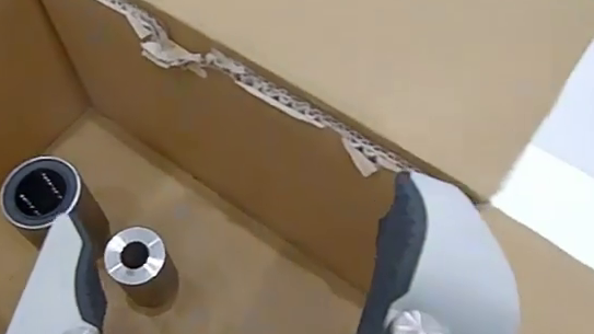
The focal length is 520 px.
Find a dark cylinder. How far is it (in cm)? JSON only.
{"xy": [44, 189], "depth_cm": 34.4}
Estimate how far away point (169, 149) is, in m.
0.392
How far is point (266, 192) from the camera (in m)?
0.335
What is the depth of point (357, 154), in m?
0.232
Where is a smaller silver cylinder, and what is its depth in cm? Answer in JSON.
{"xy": [141, 266], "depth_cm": 33.7}
